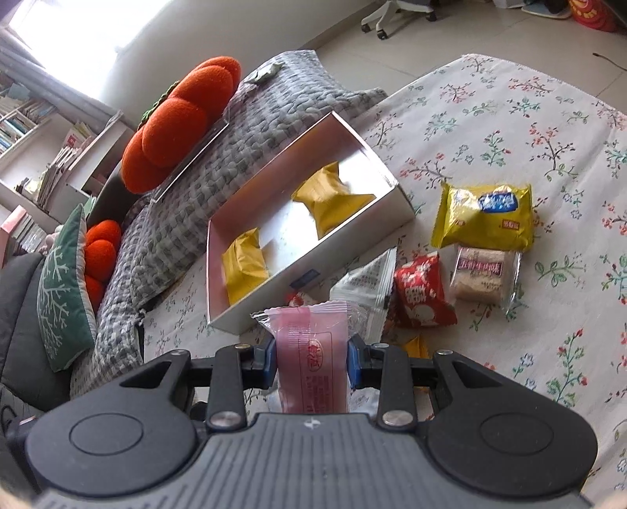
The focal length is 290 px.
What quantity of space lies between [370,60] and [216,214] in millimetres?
1281

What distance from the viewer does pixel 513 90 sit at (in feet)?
0.795

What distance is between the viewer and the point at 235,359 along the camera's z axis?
8.7 centimetres

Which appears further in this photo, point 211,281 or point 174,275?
point 174,275

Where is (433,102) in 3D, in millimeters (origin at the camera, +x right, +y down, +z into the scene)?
(161, -215, 315)

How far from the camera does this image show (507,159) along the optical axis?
0.220m

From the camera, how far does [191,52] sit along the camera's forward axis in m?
1.511

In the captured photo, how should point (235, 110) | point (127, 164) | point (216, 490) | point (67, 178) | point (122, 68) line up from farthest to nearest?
1. point (122, 68)
2. point (67, 178)
3. point (235, 110)
4. point (127, 164)
5. point (216, 490)

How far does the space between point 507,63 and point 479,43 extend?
3.004ft

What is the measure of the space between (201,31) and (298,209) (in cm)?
202.1

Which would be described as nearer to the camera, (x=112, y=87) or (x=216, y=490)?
(x=216, y=490)

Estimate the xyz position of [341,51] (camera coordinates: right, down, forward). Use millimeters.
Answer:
(189, -1342, 1450)

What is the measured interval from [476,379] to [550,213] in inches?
7.69

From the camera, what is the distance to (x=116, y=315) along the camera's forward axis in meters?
0.502

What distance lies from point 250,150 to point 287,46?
6.327 ft

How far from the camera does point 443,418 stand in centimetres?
5.3

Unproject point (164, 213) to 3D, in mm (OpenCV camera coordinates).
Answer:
(-281, -102, 504)

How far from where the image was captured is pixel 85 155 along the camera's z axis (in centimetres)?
113.5

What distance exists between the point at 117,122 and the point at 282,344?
7.328 ft

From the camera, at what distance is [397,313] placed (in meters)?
0.212

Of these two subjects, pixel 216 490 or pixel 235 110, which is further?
pixel 235 110

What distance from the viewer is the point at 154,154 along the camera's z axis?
45.8 cm

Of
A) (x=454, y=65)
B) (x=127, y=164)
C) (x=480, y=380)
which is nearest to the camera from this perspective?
(x=480, y=380)
